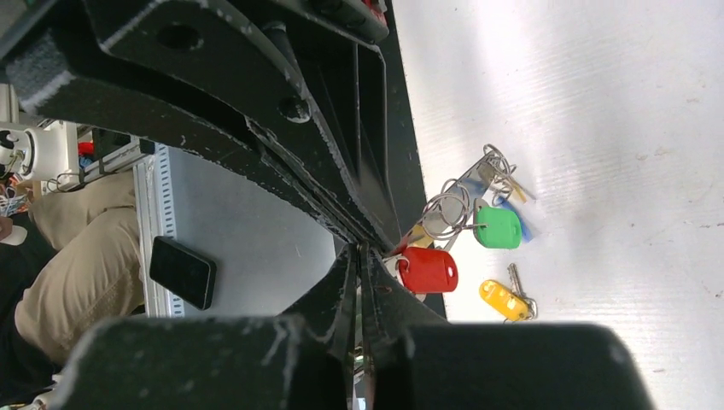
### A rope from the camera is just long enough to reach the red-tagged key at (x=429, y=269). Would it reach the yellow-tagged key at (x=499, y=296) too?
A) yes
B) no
B)

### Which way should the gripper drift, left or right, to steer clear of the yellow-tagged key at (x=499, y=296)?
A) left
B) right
A)

